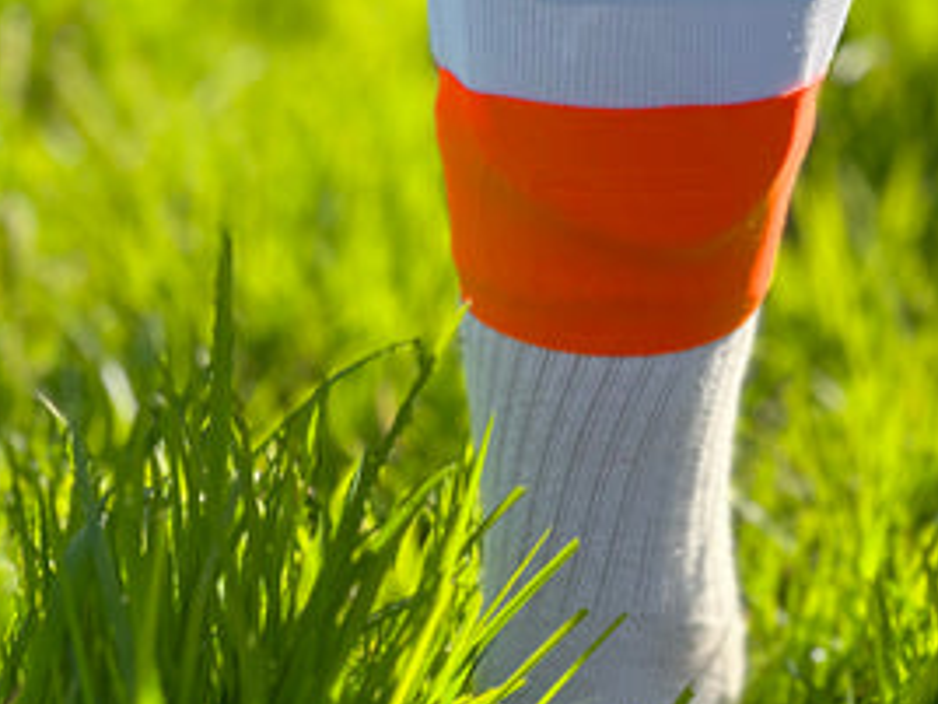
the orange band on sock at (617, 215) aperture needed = 88 millimetres
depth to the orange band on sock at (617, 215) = 704 millimetres
